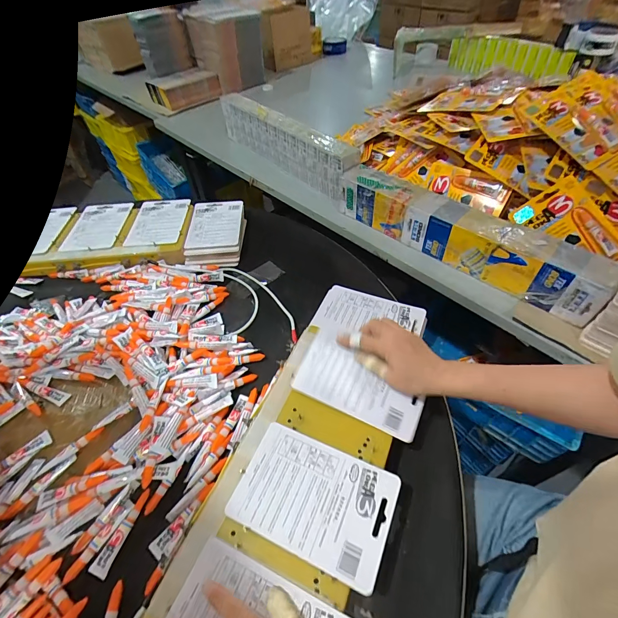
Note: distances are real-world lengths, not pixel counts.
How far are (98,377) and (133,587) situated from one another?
0.280 m

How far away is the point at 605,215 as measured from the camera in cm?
57.9

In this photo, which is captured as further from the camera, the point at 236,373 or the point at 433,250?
the point at 433,250

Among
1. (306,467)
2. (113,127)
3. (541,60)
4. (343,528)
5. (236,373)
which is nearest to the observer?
(343,528)

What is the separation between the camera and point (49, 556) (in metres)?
0.358

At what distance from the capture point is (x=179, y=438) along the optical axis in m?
0.440

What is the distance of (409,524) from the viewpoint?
14.82 inches

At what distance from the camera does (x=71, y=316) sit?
0.580 m

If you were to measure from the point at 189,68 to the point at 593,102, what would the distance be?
4.264 feet

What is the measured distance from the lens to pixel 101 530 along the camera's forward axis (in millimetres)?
378

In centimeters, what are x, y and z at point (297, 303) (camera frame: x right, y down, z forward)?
(-2.1, -1.1, 62.6)

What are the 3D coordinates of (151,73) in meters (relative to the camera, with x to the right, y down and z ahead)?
(-0.573, -0.855, 1.225)

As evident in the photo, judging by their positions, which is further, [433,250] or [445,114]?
[445,114]

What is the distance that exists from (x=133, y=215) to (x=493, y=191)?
74.3 centimetres

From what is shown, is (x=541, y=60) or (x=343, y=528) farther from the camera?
(x=541, y=60)

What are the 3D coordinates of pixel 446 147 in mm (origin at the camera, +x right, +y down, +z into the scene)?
(285, -335, 699)

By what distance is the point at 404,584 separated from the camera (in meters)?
0.346

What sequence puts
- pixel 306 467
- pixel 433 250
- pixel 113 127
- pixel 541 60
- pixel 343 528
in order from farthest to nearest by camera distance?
pixel 113 127
pixel 541 60
pixel 433 250
pixel 306 467
pixel 343 528

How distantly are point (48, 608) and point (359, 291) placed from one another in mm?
547

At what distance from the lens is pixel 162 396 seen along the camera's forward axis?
47.7cm

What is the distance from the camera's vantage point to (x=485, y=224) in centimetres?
59.8

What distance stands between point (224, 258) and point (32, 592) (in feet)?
1.735

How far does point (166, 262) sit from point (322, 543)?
55.7 centimetres
